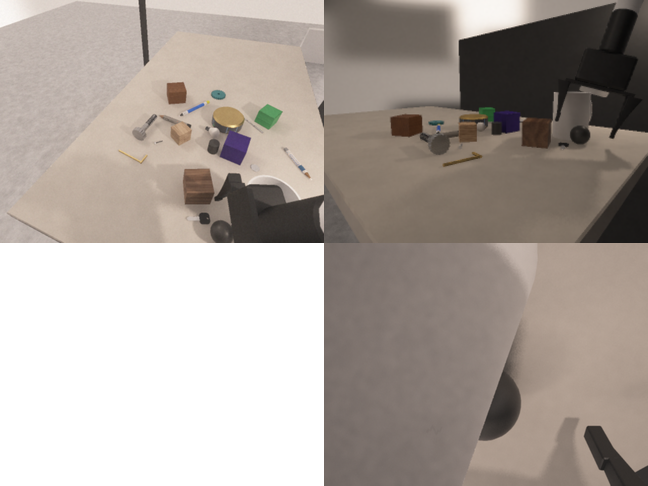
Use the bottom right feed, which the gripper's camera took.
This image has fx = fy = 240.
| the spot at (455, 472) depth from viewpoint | 3 cm. |
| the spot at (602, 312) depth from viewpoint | 10 cm. |
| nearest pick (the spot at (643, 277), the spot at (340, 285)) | The spot at (340, 285). |
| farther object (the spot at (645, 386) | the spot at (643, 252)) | The spot at (645, 386). |
